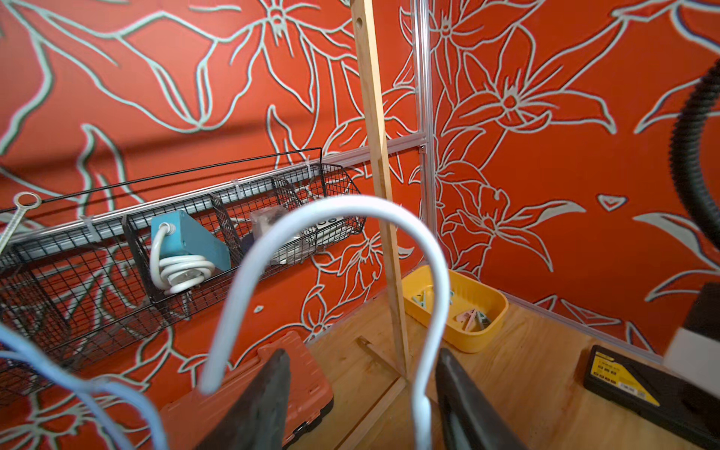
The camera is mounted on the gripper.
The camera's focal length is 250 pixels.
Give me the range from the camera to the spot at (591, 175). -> 52.0 centimeters.
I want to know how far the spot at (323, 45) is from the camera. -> 53.6 centimeters.
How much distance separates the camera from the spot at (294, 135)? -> 53.4 centimeters.
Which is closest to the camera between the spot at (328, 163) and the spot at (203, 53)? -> The spot at (203, 53).
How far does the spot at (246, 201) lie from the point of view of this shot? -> 48.2 centimeters.
